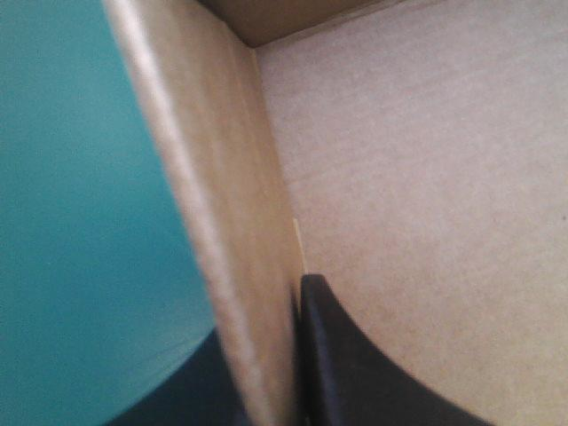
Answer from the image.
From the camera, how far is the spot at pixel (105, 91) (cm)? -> 26.8cm.
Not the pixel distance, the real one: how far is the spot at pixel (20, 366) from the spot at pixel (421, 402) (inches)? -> 11.6in.
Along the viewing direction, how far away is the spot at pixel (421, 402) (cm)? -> 6.3cm.
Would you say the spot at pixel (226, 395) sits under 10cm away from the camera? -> Yes.
